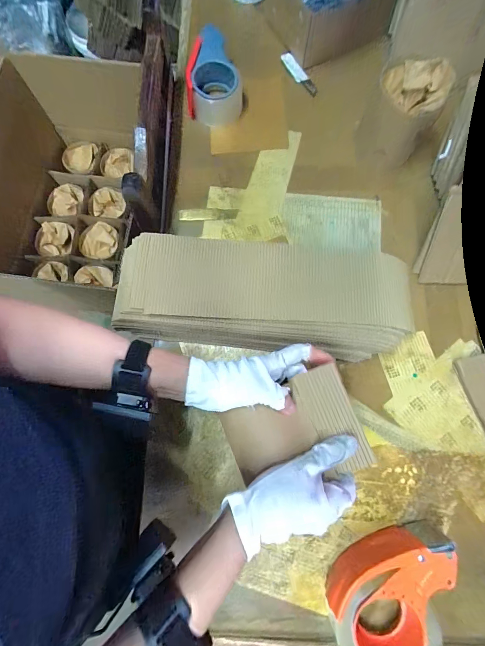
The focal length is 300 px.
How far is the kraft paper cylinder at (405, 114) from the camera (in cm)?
48.6
